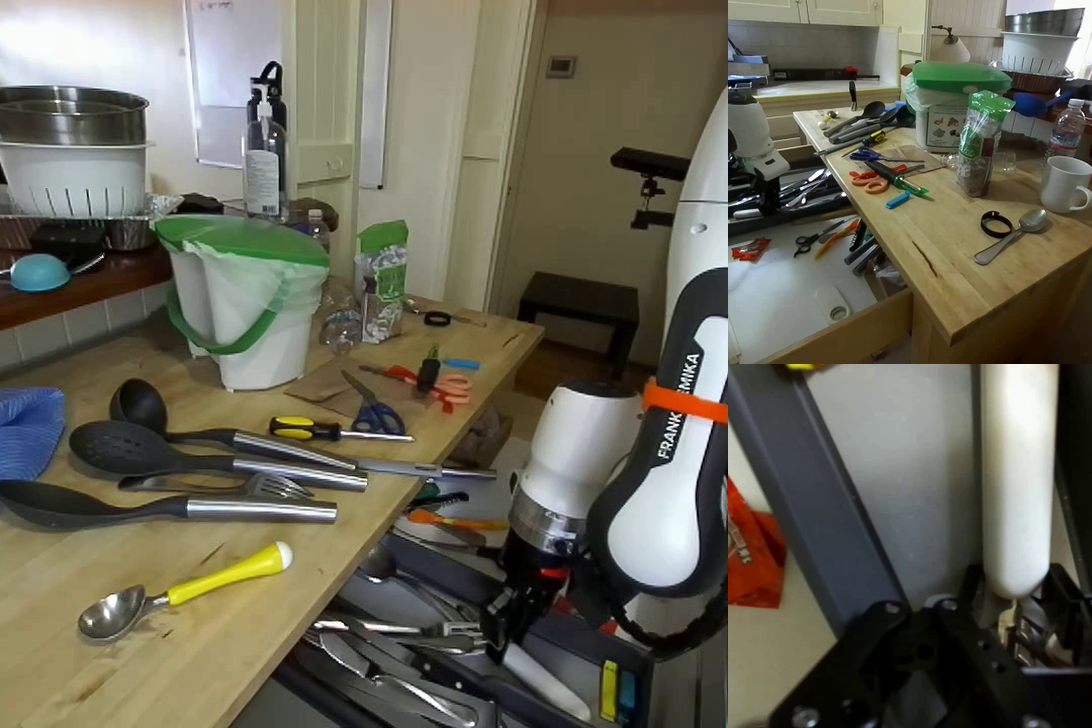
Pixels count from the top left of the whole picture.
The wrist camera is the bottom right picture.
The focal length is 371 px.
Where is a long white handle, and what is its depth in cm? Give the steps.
Pixel: (1018, 480)
Endpoints: (983, 481), (1053, 481)
Apparent size = 1053 - 983 = 70 px
Real size: about 2.7 cm
Distance = focal length * real size / apparent size = 371 * 2.7 / 70 = 14.3 cm
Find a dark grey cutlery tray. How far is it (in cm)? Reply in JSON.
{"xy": [819, 490], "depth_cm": 12.9}
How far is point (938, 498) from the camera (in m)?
0.16
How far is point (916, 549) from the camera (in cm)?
16.6
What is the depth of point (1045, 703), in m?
0.07
